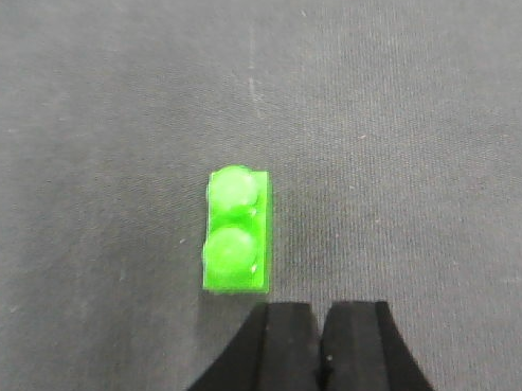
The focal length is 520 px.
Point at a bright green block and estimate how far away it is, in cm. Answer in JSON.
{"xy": [237, 247], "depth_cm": 25.4}
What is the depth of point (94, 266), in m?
0.30
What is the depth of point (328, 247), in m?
0.30
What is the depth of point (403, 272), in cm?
29.9
